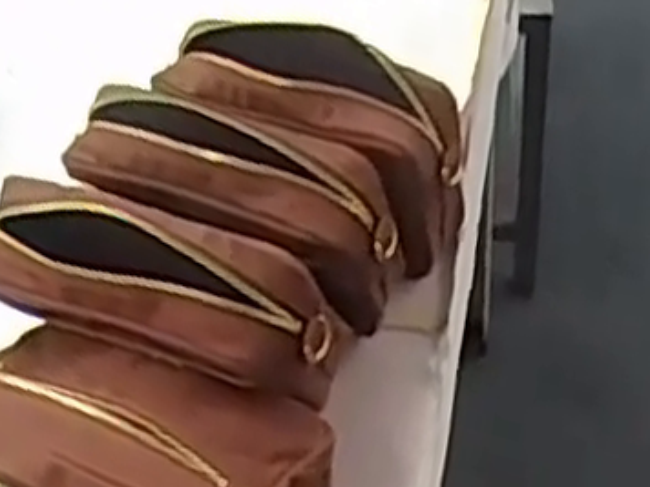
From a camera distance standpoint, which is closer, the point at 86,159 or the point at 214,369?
the point at 214,369

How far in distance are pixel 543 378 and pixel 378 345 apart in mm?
1314

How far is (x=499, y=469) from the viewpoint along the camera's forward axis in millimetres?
2084

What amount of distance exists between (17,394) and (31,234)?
0.085 metres

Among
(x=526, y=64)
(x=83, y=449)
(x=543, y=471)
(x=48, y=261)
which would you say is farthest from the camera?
(x=543, y=471)

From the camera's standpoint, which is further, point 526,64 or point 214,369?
point 526,64

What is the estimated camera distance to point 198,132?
2.230 feet

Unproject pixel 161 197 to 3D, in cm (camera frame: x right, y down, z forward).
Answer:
(-8.6, -2.4, 68.2)

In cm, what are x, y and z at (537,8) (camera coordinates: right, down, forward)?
(23.8, -26.3, 144.6)

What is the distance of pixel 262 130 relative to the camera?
27.18 inches

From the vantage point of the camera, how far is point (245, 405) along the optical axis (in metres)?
0.636

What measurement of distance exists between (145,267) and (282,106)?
0.425 ft

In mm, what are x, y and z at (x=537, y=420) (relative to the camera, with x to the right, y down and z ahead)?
(333, 277, 2047)

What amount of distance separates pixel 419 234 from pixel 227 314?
16.0cm

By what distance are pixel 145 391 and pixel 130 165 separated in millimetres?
133

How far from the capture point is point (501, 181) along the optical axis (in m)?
1.649

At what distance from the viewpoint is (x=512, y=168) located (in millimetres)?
1644

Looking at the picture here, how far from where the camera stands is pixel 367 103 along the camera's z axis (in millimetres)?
700

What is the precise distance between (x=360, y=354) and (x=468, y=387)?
4.123ft

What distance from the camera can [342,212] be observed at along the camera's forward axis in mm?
662

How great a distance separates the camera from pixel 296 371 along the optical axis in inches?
26.12

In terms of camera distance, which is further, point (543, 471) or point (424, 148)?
point (543, 471)

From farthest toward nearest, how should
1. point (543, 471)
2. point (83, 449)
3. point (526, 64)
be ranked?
point (543, 471), point (526, 64), point (83, 449)
